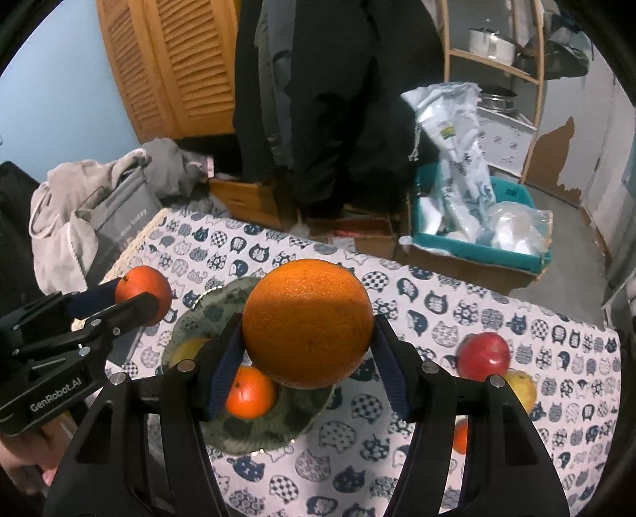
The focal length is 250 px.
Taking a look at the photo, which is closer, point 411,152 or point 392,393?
point 392,393

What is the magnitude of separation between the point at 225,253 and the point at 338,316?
1.292 ft

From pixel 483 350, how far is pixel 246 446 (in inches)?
12.18

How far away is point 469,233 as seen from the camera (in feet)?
1.454

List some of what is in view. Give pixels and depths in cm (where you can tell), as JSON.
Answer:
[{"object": "red apple", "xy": [482, 354], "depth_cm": 22.0}, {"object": "yellow fruit", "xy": [521, 388]}, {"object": "teal bin", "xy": [484, 238], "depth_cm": 43.2}, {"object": "small tangerine", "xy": [461, 435]}]

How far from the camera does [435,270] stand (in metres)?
0.482

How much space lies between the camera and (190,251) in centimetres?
46.4

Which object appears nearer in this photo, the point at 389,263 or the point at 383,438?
the point at 383,438

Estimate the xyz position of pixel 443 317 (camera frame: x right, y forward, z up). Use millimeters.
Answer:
(194, 305, -86)

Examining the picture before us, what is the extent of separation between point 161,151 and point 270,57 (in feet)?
1.779

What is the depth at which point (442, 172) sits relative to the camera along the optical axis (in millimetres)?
429

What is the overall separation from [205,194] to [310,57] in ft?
2.388

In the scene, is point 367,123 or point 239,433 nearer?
point 239,433

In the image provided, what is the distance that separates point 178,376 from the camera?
0.066 meters

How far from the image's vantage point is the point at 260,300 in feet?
0.334

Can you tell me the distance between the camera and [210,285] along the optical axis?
16.37 inches

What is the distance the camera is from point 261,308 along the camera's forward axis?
0.100m

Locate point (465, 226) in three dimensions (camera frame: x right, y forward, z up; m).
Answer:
(0.340, 0.448, 0.067)
